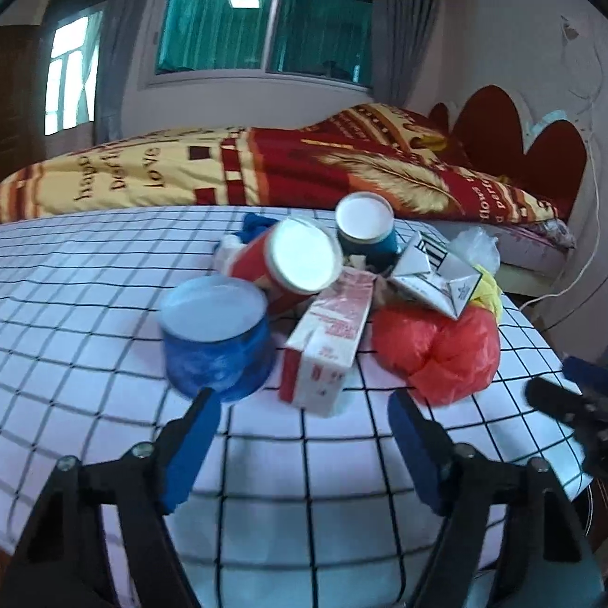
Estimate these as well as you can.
For this image, determine the depth of the black grid @ <303, 510>.
Around 12.5 cm.
Can I get the width of the red paper cup @ <292, 260>?
Around 6.1 cm, I'd say.
Determine the distance from the red bag @ <448, 359> to the black grid @ <303, 510>.
Around 12.8 cm, point to point.
